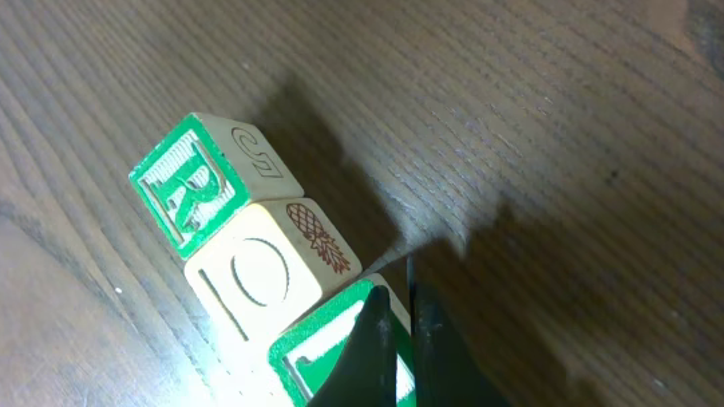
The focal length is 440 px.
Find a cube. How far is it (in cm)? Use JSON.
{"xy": [214, 170], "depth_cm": 11.2}
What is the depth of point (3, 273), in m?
0.172
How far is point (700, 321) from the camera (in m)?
0.108
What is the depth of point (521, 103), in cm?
12.2
